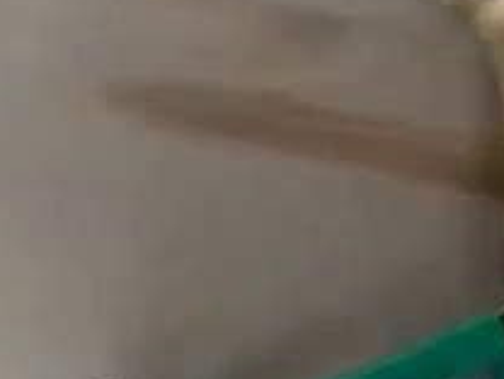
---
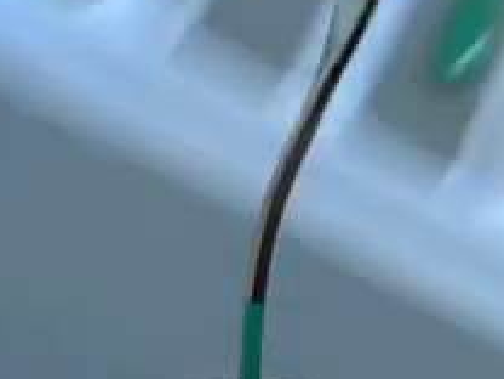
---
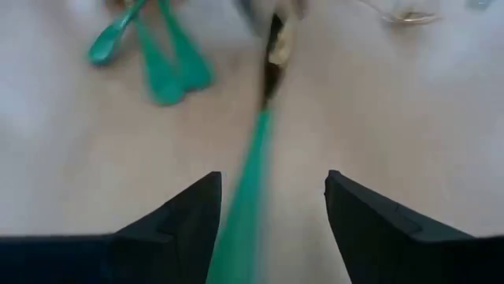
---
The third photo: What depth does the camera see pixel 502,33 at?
roughly 19.3 cm
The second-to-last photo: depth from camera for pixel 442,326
roughly 25.1 cm
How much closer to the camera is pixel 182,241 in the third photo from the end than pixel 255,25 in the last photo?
7.7 cm
